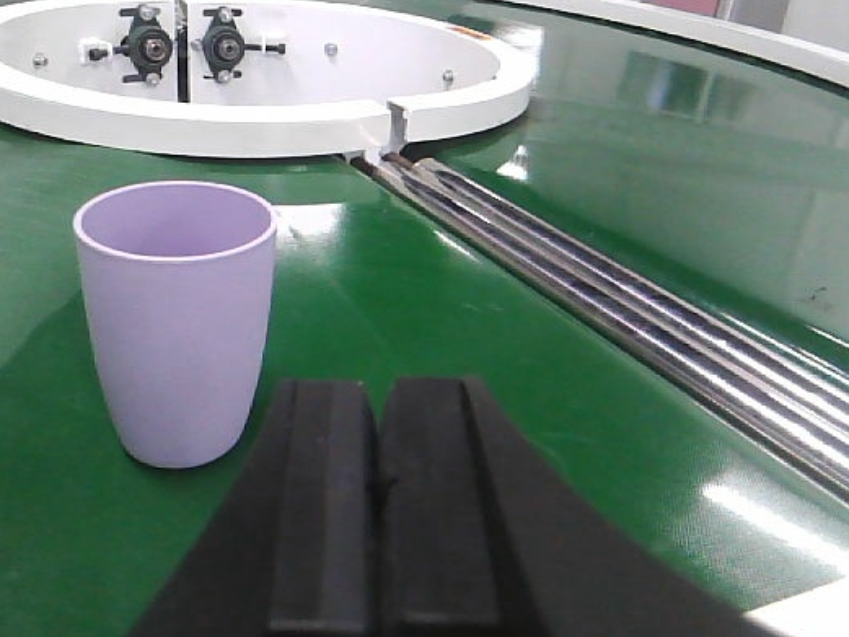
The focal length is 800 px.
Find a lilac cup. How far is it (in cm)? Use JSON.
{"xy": [175, 320], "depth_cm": 29.5}
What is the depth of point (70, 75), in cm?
99.9
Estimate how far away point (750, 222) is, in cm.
63.5
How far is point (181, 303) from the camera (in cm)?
29.2
